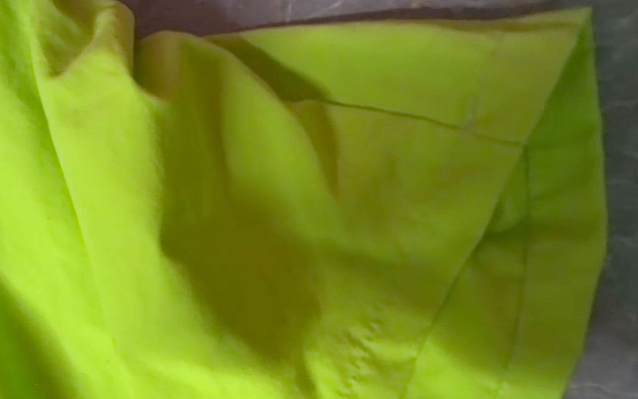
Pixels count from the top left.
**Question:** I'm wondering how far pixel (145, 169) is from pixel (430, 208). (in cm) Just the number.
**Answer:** 9.7

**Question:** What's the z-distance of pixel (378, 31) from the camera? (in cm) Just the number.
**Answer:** 16.2

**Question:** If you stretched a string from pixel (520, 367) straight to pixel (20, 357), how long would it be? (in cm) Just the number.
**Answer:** 18.2

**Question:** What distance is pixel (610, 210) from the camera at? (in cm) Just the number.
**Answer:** 16.6

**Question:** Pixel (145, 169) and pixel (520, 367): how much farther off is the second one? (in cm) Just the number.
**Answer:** 4.2

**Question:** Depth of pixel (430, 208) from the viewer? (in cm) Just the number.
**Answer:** 15.7

